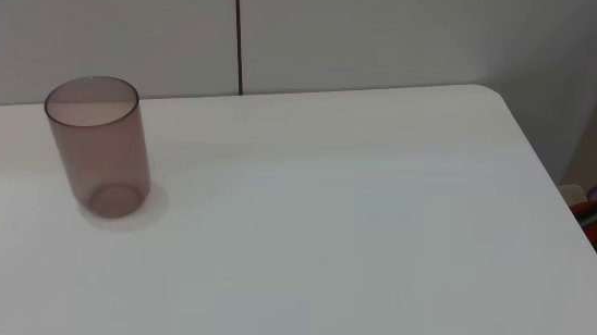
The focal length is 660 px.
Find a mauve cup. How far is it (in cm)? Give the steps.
Location: (97, 145)
Endpoints: (83, 78), (128, 213)
Span in the image = sqrt((128 - 83)^2 + (213 - 78)^2) = 142 px
Real span ≈ 11.5 cm
Depth = focal length * real span / span in the image = 660 * 11.5 / 142 = 53.5 cm
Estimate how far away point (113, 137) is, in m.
0.508
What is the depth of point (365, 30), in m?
0.674
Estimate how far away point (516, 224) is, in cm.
56.1
